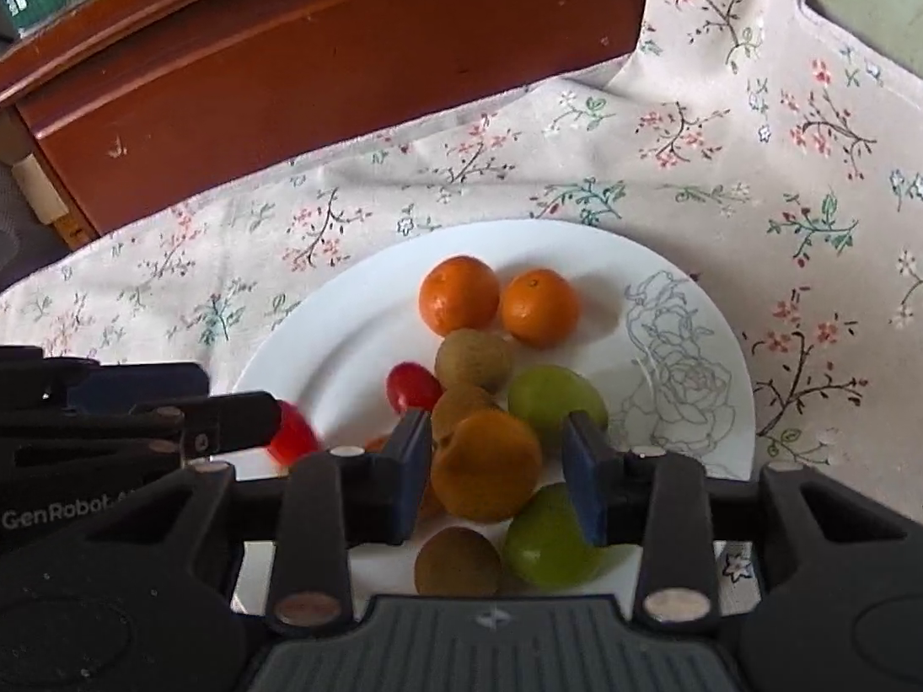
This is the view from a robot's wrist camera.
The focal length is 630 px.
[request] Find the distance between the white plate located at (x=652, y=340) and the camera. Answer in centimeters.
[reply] About 22.4 centimeters
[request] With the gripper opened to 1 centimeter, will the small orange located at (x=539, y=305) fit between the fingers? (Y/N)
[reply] N
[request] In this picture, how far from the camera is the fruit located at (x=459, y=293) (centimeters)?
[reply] About 24.0 centimeters
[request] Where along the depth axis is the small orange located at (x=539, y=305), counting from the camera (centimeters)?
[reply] About 22.9 centimeters
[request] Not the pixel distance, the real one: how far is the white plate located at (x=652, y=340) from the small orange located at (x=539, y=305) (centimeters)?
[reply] About 4.3 centimeters
